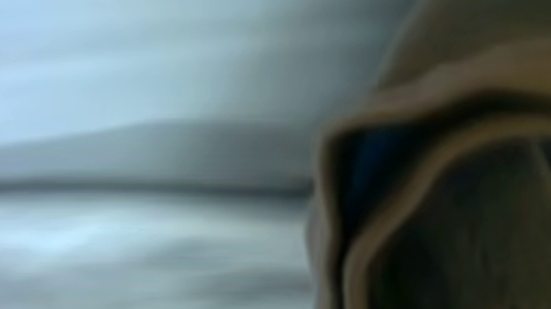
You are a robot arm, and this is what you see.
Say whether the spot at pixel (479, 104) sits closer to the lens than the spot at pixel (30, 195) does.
Yes.
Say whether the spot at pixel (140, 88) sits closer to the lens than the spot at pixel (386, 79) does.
No.
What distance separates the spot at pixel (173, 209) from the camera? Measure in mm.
159 mm.
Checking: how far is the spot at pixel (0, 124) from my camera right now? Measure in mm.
156 mm.
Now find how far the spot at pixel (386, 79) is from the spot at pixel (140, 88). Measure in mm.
57 mm.
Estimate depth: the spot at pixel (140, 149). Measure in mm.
152 mm.
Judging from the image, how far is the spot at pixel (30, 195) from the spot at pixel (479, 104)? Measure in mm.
118 mm.
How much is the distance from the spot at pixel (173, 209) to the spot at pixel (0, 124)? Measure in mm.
45 mm.
